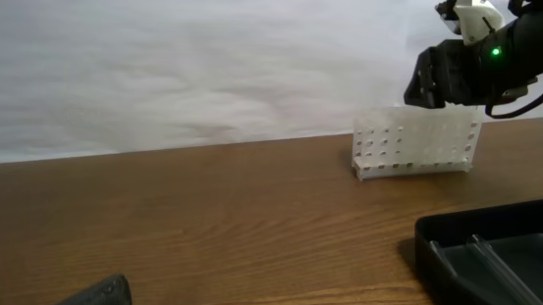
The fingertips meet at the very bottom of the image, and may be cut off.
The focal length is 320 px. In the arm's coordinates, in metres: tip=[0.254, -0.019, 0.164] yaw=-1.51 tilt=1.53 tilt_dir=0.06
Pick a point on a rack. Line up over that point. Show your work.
Rack: pixel (418, 144)
Going straight down, the gripper lands: below the image
Gap right in the image ≈ 0.173 m
Gap up in the image ≈ 0.381 m
Image right, in the arm's axes = (cos(yaw), sin(yaw)) = (cos(-1.51), sin(-1.51)) = (0.061, -0.998)
Image up, in the arm's axes = (-sin(yaw), cos(yaw)) = (0.998, 0.061)
Move = gap right × image right + gap up × image up = 0.173 × (0.061, -0.998) + 0.381 × (0.998, 0.061) = (0.391, -0.149) m
Target = tip + move = (0.254, -0.019) + (0.391, -0.149) = (0.645, -0.168) m
Distance to move = √(0.391² + (-0.149)²) = 0.418 m
Lined up before moving (within 0.02 m)? 0.418 ≥ 0.02, so no
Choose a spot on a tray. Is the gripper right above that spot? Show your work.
Tray: pixel (437, 235)
Going straight down, the gripper lands: below the image
Gap right in the image ≈ 0.149 m
Gap up in the image ≈ 0.215 m
Image right, in the arm's axes = (cos(yaw), sin(yaw)) = (cos(-1.51), sin(-1.51)) = (0.061, -0.998)
Image up, in the arm's axes = (-sin(yaw), cos(yaw)) = (0.998, 0.061)
Move = gap right × image right + gap up × image up = 0.149 × (0.061, -0.998) + 0.215 × (0.998, 0.061) = (0.224, -0.136) m
Target = tip + move = (0.254, -0.019) + (0.224, -0.136) = (0.478, -0.155) m
Distance to move = √(0.224² + (-0.136)²) = 0.262 m
Lined up (within 0.02 m)? 0.262 ≥ 0.02, so no
